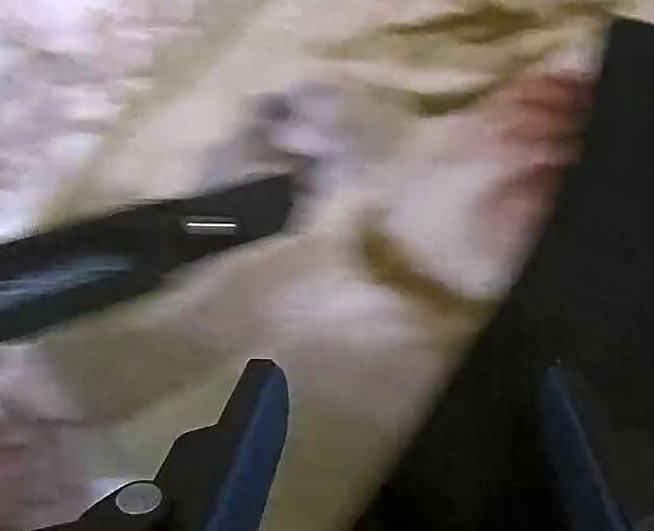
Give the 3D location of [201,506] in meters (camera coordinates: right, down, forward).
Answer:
(-0.018, 0.034, 0.083)

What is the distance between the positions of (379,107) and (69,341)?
0.600 feet

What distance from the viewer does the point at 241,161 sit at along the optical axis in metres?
0.298

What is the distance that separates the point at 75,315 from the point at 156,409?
0.116 m

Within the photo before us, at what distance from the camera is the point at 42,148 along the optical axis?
15.69 inches

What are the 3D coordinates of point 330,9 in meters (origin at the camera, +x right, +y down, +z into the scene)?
(0.000, -0.158, 0.366)

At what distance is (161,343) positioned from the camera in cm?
24.2

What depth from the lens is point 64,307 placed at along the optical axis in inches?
4.42

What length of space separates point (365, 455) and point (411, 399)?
0.022m

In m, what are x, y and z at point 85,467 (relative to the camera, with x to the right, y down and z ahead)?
(-0.097, 0.080, 0.227)

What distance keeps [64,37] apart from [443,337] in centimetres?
32.0

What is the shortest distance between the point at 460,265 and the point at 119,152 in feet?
0.739

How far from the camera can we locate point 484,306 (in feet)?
0.644

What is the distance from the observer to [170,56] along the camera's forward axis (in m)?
0.400

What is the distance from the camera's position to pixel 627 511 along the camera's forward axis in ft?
0.238

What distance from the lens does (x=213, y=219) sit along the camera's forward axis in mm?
164

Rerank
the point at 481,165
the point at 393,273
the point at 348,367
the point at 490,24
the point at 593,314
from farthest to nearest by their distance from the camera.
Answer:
the point at 490,24 → the point at 481,165 → the point at 393,273 → the point at 348,367 → the point at 593,314

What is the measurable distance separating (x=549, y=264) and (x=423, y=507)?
80mm

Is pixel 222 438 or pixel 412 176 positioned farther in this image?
pixel 412 176

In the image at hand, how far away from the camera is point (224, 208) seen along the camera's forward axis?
0.167m

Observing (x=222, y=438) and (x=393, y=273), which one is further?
(x=393, y=273)

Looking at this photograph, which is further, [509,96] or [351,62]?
[351,62]

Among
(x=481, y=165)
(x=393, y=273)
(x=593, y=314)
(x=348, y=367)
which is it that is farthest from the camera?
(x=481, y=165)
